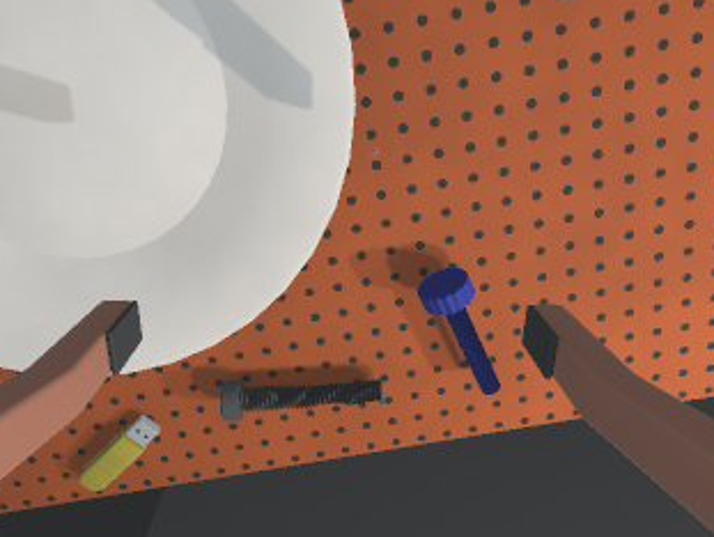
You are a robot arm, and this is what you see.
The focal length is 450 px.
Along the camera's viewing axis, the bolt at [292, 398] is 0.229 metres out.
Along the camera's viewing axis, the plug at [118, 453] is 0.241 metres out.
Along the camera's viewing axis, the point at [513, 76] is 0.181 metres out.
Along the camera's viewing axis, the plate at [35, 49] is 0.160 metres out.
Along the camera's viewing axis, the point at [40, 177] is 0.182 metres out.
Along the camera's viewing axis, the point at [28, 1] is 0.152 metres out.
